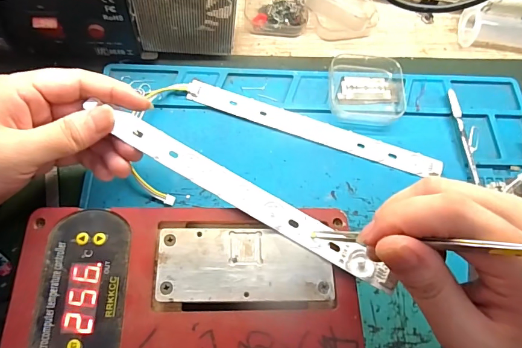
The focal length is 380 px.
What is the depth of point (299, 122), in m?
0.315
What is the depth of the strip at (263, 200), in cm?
23.1
